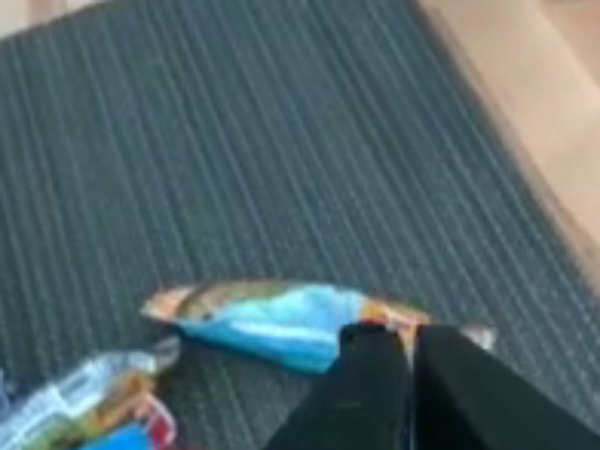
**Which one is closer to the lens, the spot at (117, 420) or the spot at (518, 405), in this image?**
spot at (518, 405)

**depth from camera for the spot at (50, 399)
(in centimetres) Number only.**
39

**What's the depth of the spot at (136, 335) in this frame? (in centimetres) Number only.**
43

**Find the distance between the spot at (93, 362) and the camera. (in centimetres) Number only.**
40

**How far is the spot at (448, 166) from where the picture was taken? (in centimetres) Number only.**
45

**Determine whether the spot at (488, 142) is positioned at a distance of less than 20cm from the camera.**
no

